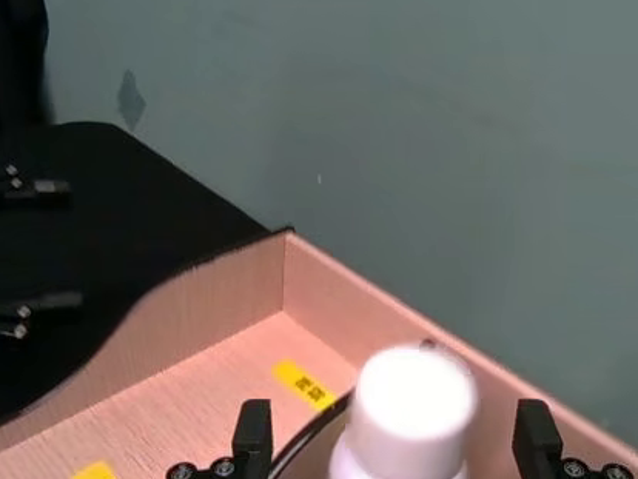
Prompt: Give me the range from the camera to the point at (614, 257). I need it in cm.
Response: 35.4

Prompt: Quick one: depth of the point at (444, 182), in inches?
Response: 17.1

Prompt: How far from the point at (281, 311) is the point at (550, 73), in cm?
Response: 21.4

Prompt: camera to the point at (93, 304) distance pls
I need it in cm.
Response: 49.8

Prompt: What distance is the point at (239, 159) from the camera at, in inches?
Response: 24.6

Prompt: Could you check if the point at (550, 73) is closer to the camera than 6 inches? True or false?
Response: false

